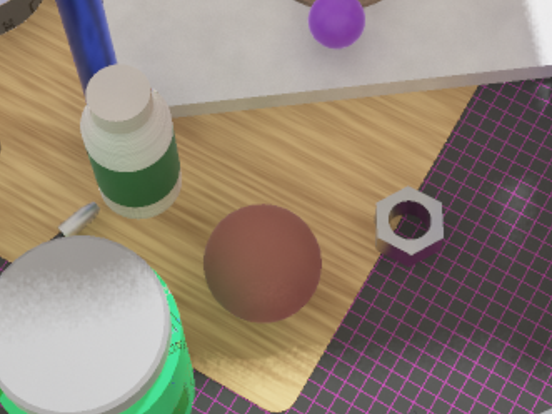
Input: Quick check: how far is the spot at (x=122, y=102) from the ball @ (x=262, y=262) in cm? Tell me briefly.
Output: ~9.7 centimetres
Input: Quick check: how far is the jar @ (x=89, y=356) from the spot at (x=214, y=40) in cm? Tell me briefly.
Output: ~22.7 centimetres
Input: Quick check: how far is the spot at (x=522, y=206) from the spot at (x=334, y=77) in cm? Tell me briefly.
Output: ~11.7 centimetres
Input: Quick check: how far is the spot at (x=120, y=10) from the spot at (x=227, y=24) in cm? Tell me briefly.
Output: ~6.0 centimetres
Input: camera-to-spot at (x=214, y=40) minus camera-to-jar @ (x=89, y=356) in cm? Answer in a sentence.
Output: The gap is 16.5 centimetres.
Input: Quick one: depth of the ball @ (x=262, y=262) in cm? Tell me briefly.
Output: Looks like 58.4 centimetres.
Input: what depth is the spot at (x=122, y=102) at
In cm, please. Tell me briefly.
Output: 57.3 centimetres, roughly.
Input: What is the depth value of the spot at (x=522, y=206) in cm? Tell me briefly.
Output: Somewhere near 65.6 centimetres.
